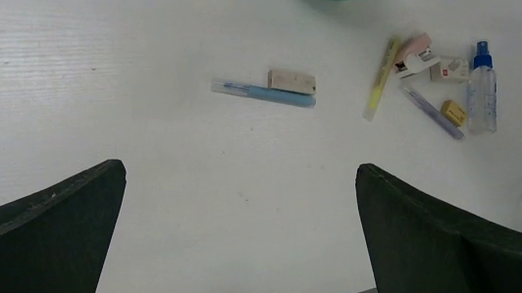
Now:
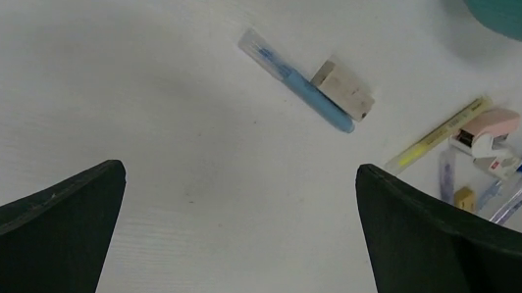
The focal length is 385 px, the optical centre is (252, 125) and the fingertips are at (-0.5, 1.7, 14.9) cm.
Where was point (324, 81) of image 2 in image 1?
[272, 82]
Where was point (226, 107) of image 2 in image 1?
[226, 128]
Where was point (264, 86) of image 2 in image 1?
[241, 104]
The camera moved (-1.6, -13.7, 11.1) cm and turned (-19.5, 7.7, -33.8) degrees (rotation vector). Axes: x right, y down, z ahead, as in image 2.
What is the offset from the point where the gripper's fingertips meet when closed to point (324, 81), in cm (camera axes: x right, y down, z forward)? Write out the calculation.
In image 1: (272, 82)
Lens distortion: small
Without the rotation = (272, 82) rotated by (19.5, -7.7, 33.8) degrees = (285, -48)
Disparity in y = -48 − 81 = -129 px
Pixels from centre = -48 − 125 = -173 px
Depth = (focal length × move down − pixels from centre × move ahead) / disparity = (385 × (-13.7) − (-173) × 11.1) / (-129) = (-5274.5 − (-1920.3)) / (-129) = -3354.2 / (-129) = 26.0 cm
Right of the camera = (x − centre x) × depth / focal length = (324 − 252) × 26.0 / 385 = 4.9 cm
Down from the camera = (y − centre y) × depth / focal length = (81 − 125) × 26.0 / 385 = -3.0 cm
From the fingertips = (right, down, depth) − fingertips = (4.9, -3.0, 26.0) − (-0.5, 1.7, 14.9) = (5.4, -4.7, 11.1) cm
Between the fingers? no
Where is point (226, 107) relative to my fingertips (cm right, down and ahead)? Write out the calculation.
In image 1: (226, 128)
Lens distortion: small
Without the rotation = (226, 128) rotated by (19.5, -7.7, 33.8) degrees = (216, -34)
Disparity in y = -34 − 107 = -141 px
Pixels from centre = -34 − 125 = -159 px
Depth = (focal length × move down − pixels from centre × move ahead) / disparity = (385 × (-13.7) − (-159) × 11.1) / (-141) = (-5274.5 − (-1764.9)) / (-141) = -3509.6 / (-141) = 24.9 cm
Right of the camera = (x − centre x) × depth / focal length = (226 − 252) × 24.9 / 385 = -1.7 cm
Down from the camera = (y − centre y) × depth / focal length = (107 − 125) × 24.9 / 385 = -1.2 cm
From the fingertips = (right, down, depth) − fingertips = (-1.7, -1.2, 24.9) − (-0.5, 1.7, 14.9) = (-1.2, -2.9, 10.0) cm
Between the fingers? no
